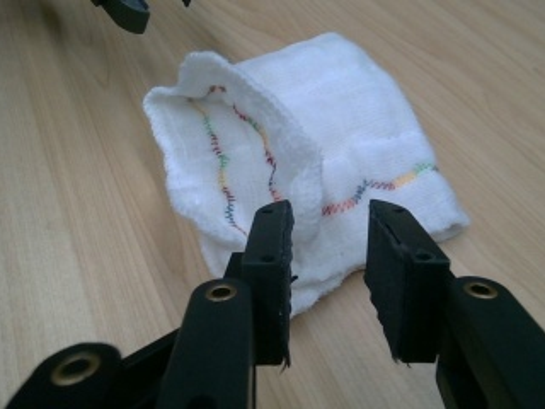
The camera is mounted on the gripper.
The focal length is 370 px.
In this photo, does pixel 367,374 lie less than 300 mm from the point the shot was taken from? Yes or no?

yes

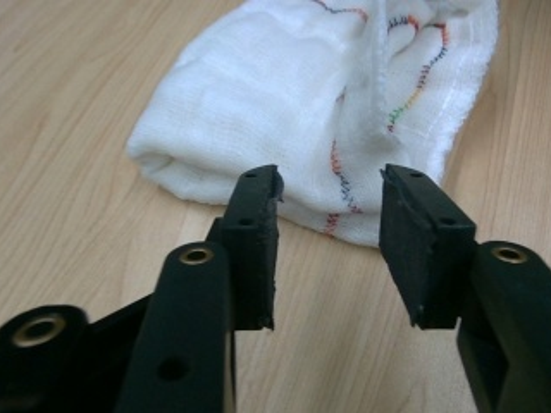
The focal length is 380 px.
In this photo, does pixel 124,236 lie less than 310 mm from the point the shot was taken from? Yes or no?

yes

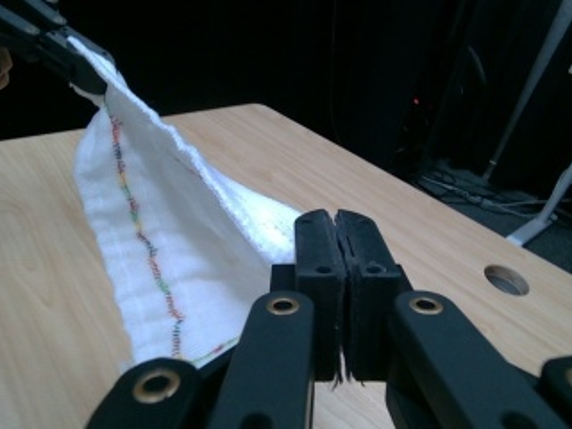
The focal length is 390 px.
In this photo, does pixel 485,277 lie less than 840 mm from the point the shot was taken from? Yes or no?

yes

